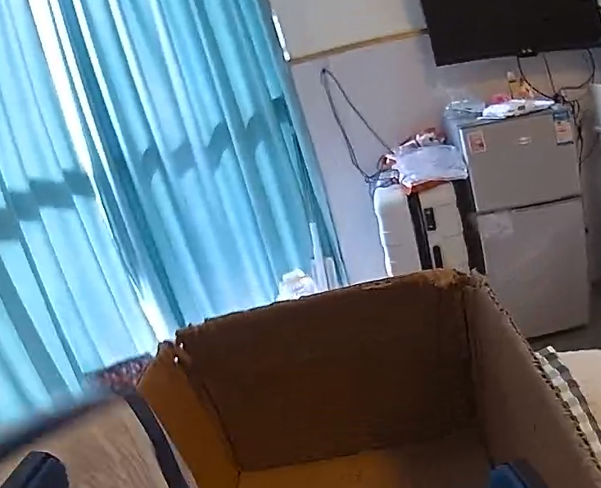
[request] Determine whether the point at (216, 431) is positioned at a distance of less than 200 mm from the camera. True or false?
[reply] false
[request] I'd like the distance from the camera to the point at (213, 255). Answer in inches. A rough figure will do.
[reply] 90 in
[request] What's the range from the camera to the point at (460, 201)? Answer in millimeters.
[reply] 1621 mm
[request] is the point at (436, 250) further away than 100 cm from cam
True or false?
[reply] true
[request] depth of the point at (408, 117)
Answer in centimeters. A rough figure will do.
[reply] 190 cm
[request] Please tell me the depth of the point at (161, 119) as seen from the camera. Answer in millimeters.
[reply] 2117 mm
